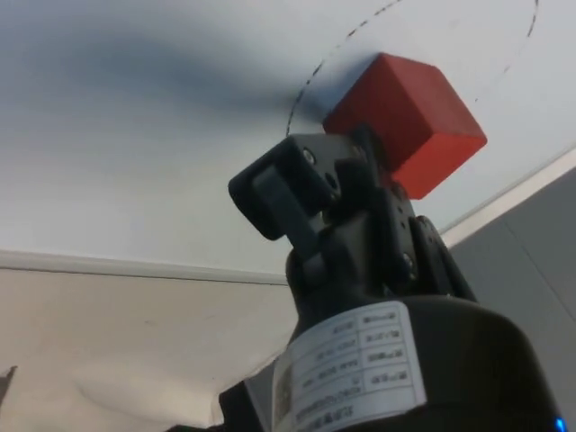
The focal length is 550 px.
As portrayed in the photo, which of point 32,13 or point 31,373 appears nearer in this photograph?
point 32,13

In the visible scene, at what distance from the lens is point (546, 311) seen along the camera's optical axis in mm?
1113

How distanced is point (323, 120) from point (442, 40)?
0.225ft

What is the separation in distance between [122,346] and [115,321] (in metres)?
0.063

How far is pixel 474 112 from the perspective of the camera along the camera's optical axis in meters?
0.350

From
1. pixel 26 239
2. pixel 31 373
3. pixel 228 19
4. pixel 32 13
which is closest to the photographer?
pixel 32 13

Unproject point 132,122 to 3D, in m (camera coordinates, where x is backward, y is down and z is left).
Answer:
(-0.230, -0.043, 0.066)

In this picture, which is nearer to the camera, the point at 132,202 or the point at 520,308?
the point at 132,202

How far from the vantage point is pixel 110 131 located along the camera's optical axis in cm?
22.9

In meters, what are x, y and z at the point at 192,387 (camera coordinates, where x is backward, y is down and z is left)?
(-0.686, 0.202, 0.122)

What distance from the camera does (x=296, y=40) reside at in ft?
0.740

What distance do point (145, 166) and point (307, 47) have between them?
94 millimetres

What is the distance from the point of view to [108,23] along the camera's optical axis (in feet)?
0.602

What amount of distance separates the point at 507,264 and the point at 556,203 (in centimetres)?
15.5

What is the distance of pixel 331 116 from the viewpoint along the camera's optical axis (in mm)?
280

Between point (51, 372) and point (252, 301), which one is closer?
point (51, 372)

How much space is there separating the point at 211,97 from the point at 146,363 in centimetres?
37.4

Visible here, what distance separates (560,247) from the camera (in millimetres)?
1100

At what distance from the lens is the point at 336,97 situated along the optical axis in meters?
0.272

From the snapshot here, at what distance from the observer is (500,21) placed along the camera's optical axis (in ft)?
0.896

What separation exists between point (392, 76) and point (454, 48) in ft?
0.166

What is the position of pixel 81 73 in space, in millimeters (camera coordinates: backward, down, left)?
(-197, -54, 74)

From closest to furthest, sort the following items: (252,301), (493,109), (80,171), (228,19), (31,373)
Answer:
(228,19)
(80,171)
(493,109)
(31,373)
(252,301)
